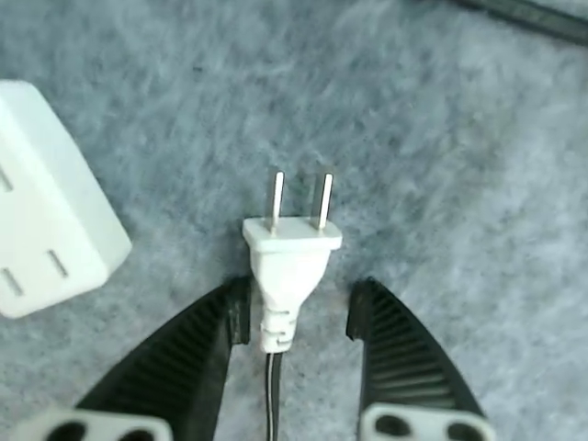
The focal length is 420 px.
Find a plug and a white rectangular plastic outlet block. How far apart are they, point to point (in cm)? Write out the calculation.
Plug: at (290, 248), depth: about 11.8 cm
White rectangular plastic outlet block: at (64, 239), depth: about 10.4 cm
Difference across the image: about 5.6 cm
Depth difference = 11.8 - 10.4 = 1.4 cm
Straight-line distance = sqrt(difference across the image^2 + depth difference^2) = sqrt(5.6^2 + 1.4^2) = 5.8 cm
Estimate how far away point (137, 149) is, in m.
0.120
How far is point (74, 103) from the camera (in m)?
0.115
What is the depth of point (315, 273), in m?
0.123
